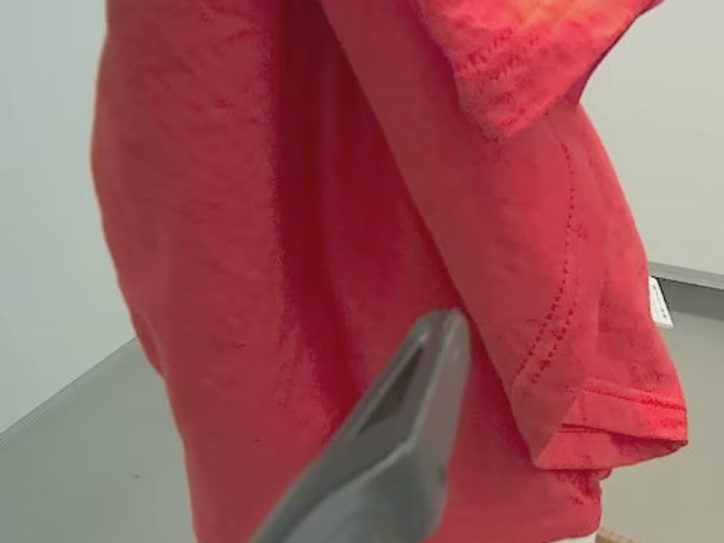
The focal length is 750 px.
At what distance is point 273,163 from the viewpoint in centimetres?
18.1

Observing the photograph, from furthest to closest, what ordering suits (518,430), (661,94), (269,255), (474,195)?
(661,94) > (518,430) > (269,255) > (474,195)

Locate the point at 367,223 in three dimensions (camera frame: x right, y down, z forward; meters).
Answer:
(0.002, -0.012, 0.196)

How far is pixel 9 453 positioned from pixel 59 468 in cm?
7.0

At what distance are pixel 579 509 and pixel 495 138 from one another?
143mm

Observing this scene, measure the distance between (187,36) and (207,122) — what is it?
0.058 ft

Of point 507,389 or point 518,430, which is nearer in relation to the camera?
point 507,389

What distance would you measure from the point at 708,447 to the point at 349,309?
605 mm

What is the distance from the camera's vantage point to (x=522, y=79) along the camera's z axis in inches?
5.68

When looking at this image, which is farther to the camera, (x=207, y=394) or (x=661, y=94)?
(x=661, y=94)

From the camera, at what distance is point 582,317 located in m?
0.179

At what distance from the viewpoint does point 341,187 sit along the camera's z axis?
0.194m

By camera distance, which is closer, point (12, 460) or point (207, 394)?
point (207, 394)

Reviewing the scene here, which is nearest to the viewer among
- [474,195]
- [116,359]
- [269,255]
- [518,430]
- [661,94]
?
[474,195]

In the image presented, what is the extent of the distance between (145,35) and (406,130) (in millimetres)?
54

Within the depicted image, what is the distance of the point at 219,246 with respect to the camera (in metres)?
0.185

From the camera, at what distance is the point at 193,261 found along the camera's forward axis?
0.609 ft

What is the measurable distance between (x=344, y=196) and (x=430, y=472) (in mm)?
113

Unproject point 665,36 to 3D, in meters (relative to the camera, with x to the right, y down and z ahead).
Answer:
(0.297, -0.238, 0.695)

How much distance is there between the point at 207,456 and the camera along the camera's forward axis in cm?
21.1

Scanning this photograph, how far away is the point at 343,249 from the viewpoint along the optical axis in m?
0.200

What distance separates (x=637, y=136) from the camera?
767 mm

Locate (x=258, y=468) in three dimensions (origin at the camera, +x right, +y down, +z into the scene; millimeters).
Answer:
(-25, 51, 208)
